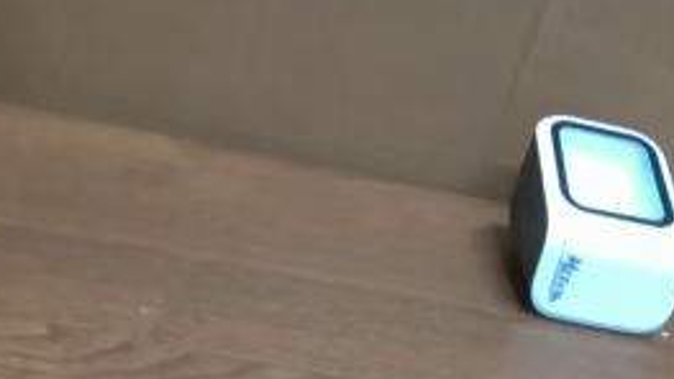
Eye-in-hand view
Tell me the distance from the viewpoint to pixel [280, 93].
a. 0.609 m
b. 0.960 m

a. 0.609 m

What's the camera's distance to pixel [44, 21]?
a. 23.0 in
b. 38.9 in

a. 23.0 in

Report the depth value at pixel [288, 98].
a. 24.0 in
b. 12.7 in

a. 24.0 in

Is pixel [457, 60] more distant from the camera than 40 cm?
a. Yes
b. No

a. Yes

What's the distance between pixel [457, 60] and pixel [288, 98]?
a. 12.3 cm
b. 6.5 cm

a. 12.3 cm

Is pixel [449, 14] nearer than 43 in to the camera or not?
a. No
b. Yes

b. Yes

